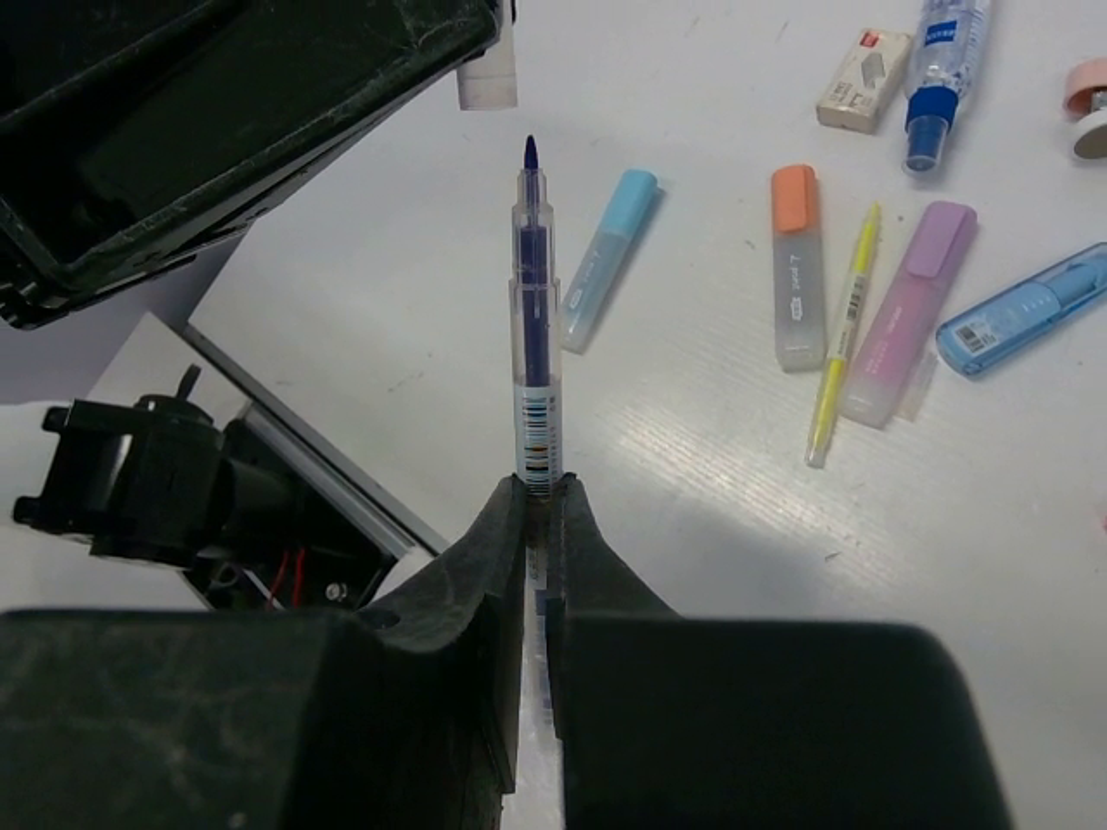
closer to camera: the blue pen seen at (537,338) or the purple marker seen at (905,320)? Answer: blue pen
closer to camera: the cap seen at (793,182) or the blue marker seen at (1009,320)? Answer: blue marker
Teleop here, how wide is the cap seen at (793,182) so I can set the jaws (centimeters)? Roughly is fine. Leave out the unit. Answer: 2
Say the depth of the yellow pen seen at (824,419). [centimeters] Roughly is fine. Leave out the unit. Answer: 33
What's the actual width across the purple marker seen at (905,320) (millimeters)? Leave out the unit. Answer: 24
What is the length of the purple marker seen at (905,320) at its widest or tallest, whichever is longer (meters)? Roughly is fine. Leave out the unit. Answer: 0.11
